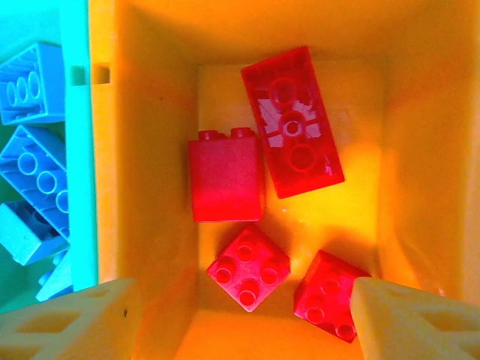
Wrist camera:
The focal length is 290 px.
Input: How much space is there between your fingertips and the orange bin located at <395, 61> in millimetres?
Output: 119
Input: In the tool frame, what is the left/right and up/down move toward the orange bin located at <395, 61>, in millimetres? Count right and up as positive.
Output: 68, 63
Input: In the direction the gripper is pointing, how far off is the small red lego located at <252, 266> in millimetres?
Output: 46
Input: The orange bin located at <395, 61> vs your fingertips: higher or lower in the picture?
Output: higher
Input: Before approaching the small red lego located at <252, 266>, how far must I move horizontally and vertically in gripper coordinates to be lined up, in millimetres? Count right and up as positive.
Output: 4, -31
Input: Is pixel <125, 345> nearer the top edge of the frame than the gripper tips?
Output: no
